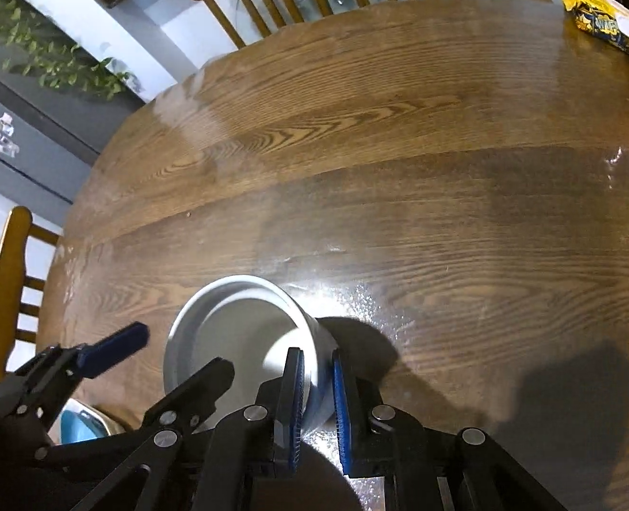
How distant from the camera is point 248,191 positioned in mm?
237

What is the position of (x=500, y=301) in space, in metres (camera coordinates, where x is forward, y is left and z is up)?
(0.135, -0.101, -0.023)

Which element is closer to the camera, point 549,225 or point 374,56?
point 549,225

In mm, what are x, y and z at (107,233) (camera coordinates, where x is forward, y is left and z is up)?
(330, 282, 37)

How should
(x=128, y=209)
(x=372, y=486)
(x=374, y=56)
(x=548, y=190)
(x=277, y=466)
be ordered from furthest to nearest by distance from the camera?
(x=128, y=209), (x=374, y=56), (x=548, y=190), (x=372, y=486), (x=277, y=466)

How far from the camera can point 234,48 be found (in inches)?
42.12

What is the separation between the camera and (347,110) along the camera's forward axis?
0.761 ft

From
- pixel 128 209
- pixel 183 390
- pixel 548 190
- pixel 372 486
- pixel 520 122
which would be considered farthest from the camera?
pixel 128 209

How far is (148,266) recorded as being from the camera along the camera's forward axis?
258mm

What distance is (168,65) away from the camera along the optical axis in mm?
997

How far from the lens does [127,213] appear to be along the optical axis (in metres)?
0.319

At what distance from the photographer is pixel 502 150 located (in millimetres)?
165

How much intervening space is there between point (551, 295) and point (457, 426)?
89 millimetres

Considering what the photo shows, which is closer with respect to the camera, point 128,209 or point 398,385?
point 398,385

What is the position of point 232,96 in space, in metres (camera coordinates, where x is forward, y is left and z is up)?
(0.321, 0.102, 0.201)

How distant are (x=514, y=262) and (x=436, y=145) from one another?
0.320 feet

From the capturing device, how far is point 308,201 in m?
0.208

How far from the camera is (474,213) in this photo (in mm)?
159

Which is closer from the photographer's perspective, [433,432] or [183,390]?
[433,432]

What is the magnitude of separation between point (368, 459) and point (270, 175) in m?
0.216

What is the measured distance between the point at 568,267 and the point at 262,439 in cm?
17.7

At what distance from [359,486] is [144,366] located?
0.201 metres

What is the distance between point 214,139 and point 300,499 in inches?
13.18
